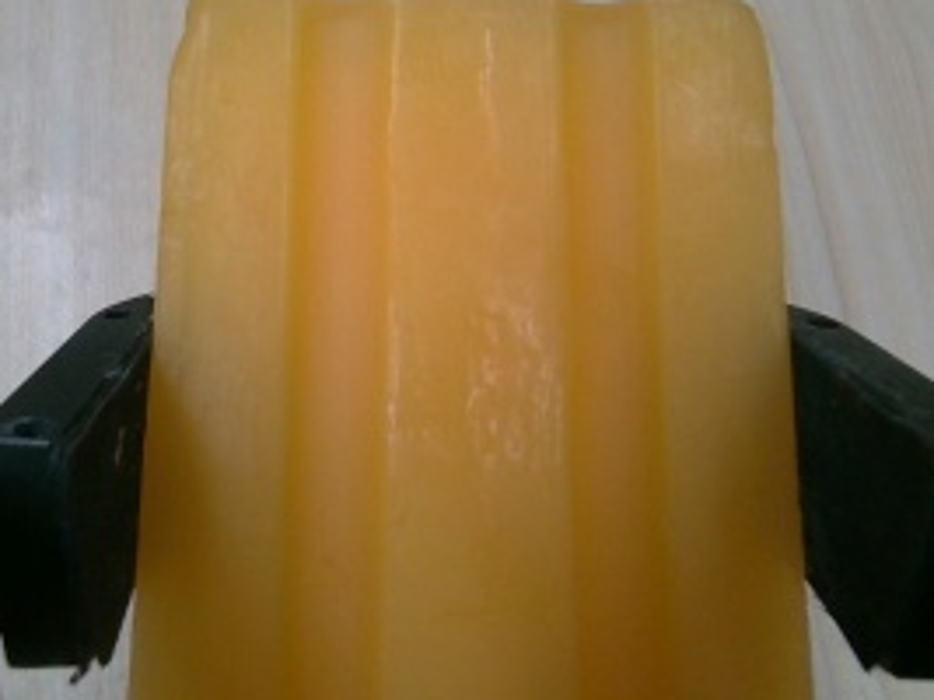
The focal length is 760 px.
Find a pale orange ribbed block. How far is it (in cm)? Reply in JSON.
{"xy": [470, 477], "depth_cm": 7.3}
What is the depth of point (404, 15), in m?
0.081
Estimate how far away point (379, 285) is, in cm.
7.7
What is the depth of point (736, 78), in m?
0.083
